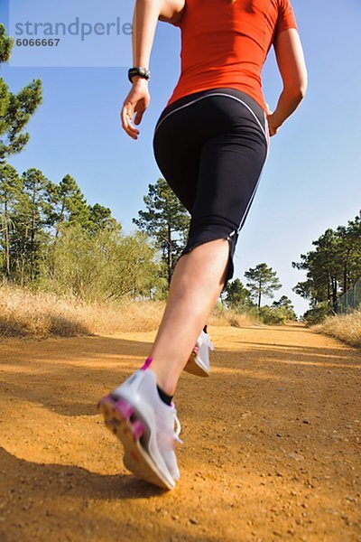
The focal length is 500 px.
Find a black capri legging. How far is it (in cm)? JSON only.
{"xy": [212, 160], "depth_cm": 121.8}
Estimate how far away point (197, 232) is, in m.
1.18
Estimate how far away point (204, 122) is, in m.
1.24
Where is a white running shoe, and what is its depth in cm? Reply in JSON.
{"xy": [143, 428], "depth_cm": 95.2}
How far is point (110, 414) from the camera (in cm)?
93.4
